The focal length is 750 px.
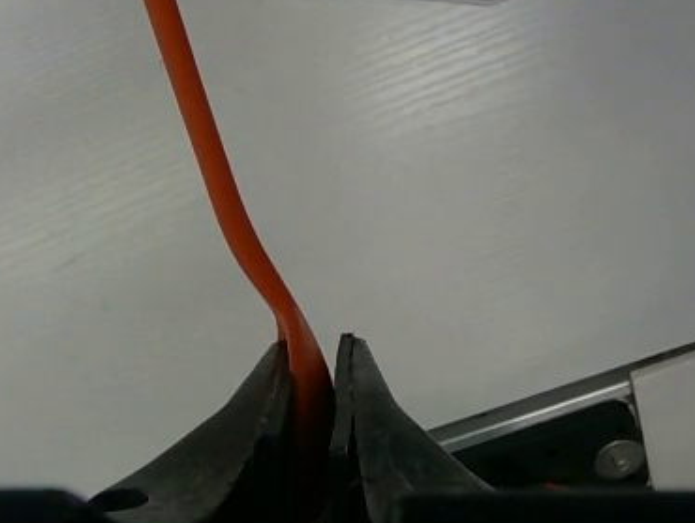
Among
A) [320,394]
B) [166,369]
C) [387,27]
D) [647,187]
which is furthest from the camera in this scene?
[166,369]

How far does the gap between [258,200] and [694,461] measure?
0.301 meters

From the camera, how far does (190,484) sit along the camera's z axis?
7.7cm

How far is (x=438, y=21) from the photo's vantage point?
0.311 meters

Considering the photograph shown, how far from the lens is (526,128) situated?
1.109 feet

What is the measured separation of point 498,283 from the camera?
1.242 feet

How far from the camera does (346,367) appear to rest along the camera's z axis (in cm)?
12.3

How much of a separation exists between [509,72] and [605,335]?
0.160 m

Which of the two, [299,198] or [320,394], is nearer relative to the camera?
[320,394]

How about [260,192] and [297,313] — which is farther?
[260,192]

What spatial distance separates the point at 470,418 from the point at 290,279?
0.453 feet

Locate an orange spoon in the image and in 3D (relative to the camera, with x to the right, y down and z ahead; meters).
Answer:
(194, 79), at (-0.029, -0.034, 0.138)

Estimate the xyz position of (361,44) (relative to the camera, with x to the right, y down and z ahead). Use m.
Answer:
(0.006, -0.091, 0.312)

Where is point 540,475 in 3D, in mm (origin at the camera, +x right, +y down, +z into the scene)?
(115, 127, 442)

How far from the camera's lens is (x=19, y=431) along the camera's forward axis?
40.1 cm

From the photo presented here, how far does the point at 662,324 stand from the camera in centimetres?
39.9

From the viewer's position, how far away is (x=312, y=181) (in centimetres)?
34.2

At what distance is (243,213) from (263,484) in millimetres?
71
